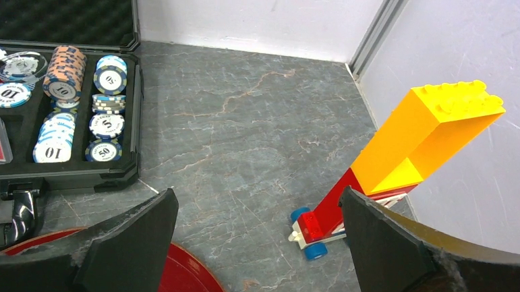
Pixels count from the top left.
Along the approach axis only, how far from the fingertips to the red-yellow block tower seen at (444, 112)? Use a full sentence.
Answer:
The remaining forward travel before the fingers are even with the red-yellow block tower seen at (444, 112) is 0.058 metres.
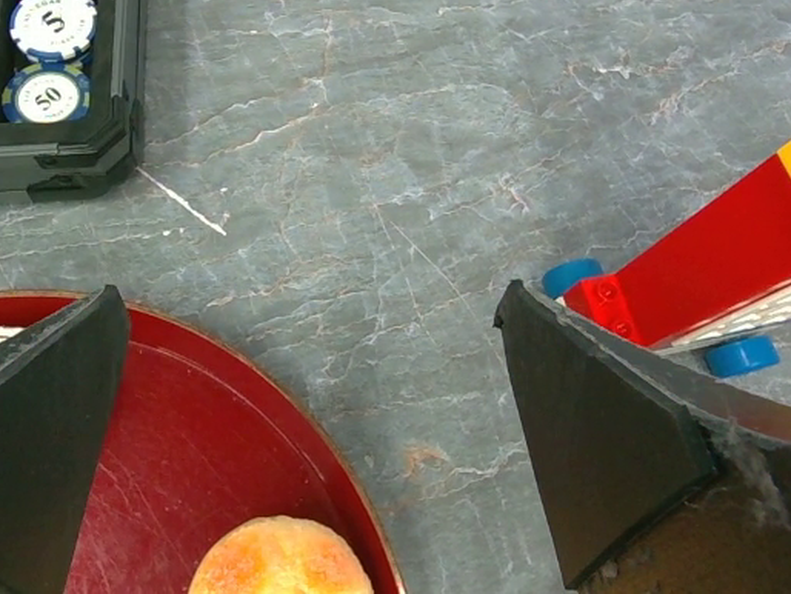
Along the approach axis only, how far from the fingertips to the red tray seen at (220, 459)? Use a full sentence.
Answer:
The remaining forward travel before the fingers are even with the red tray seen at (220, 459) is 0.016 metres.
